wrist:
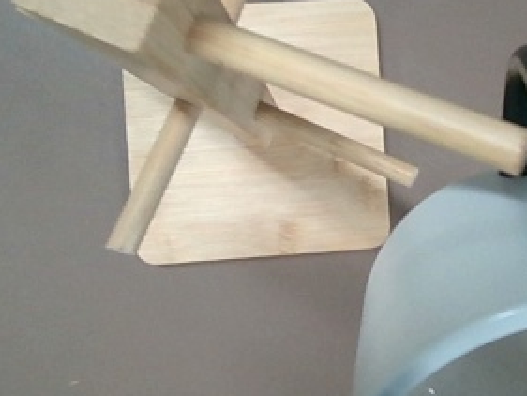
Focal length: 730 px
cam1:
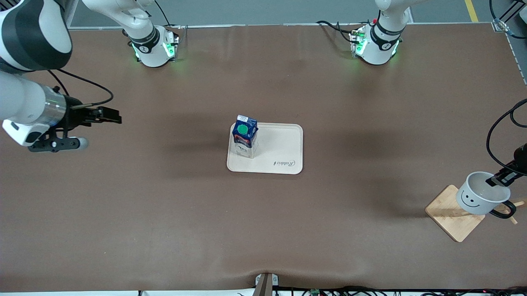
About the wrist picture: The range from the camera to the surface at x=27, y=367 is 489 mm.
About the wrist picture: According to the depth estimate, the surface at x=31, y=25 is 488 mm from the camera.
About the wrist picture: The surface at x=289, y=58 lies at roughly 158 mm from the camera.
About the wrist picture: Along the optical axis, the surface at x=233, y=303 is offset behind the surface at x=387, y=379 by 349 mm.
